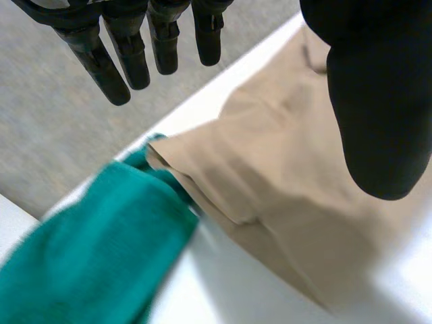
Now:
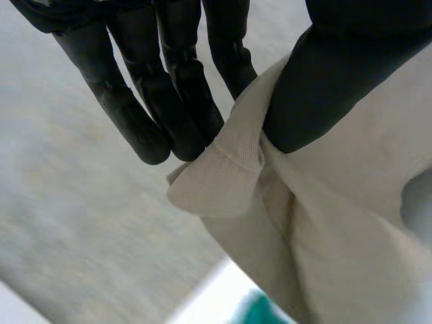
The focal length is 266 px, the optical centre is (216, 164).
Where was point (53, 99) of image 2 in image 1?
out of view
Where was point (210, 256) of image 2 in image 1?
[139, 131]
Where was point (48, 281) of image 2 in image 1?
out of view
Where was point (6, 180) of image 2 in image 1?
out of view
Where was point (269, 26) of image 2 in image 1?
out of view
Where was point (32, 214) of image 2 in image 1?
out of view
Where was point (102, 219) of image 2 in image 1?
[23, 75]
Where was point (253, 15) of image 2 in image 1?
out of view
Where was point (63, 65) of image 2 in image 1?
out of view
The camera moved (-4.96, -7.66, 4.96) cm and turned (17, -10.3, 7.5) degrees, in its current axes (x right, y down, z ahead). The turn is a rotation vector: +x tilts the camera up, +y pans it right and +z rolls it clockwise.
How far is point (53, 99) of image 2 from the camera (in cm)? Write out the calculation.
In image 1: out of view, so can't triangulate
Depth ≈ 52.4 cm
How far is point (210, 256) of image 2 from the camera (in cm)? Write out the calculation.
In image 1: (139, 131)
Lens distortion: small
Corrected for the turn = (139, 131) rotated by (-17, 10.3, -7.5) degrees = (190, 217)
Parallax in y = 217 - 256 = -39 px
Pixels from centre = 217 - 164 = 53 px
Depth = (focal length * move down - pixels from centre * move ahead) / parallax = (266 * (-7.66) - 53 * 4.96) / (-39) = (-2037.56 - 262.88) / (-39) = -2300.44 / (-39) = 59.0 cm
